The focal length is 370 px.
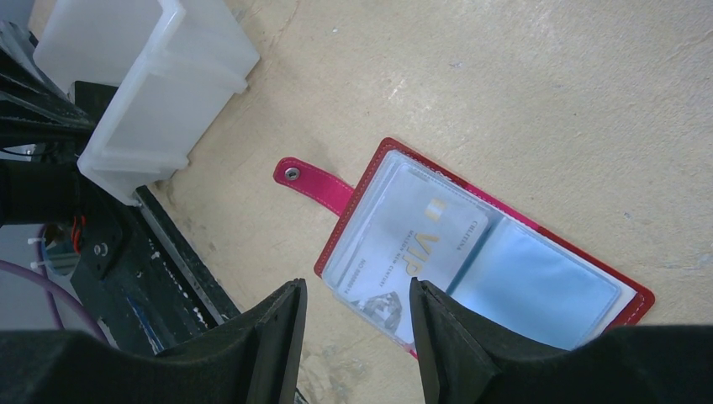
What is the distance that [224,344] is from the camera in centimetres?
7.4

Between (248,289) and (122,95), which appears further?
(248,289)

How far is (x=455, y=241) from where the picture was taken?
197 millimetres

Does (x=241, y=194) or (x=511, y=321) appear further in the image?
(x=241, y=194)

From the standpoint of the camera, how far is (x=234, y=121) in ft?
0.969

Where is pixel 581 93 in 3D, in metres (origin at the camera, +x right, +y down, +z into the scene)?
(0.110, -0.057, 0.181)

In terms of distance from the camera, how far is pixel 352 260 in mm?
222

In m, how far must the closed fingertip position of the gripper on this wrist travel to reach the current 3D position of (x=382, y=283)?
0.070

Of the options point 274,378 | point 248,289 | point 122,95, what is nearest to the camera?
point 274,378

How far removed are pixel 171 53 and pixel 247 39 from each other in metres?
0.072

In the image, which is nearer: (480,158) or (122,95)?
(480,158)

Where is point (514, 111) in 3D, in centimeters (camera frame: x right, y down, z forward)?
(8.2, -5.1, 19.6)

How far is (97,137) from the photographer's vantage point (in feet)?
0.803

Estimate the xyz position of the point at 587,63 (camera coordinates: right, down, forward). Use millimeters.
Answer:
(112, -71, 180)

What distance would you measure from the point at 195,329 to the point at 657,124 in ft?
1.141

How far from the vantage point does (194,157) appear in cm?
31.9

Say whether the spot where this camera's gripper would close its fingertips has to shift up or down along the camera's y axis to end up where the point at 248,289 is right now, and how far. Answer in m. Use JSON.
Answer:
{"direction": "down", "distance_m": 0.030}

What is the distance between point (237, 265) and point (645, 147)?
0.906 ft

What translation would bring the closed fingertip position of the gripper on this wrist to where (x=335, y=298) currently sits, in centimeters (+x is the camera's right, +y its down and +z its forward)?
(-1.7, 2.7, 10.4)

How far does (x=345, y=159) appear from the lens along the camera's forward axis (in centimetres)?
24.6

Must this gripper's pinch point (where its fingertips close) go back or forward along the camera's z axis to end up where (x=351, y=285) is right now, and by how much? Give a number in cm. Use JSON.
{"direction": "forward", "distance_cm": 7.6}

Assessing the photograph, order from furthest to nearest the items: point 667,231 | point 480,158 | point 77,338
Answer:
point 480,158, point 667,231, point 77,338

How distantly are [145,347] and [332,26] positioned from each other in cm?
32.7

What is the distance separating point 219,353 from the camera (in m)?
0.067

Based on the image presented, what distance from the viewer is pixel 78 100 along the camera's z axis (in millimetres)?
300

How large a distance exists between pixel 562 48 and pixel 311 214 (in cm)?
18.0

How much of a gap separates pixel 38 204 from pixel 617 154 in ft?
1.517
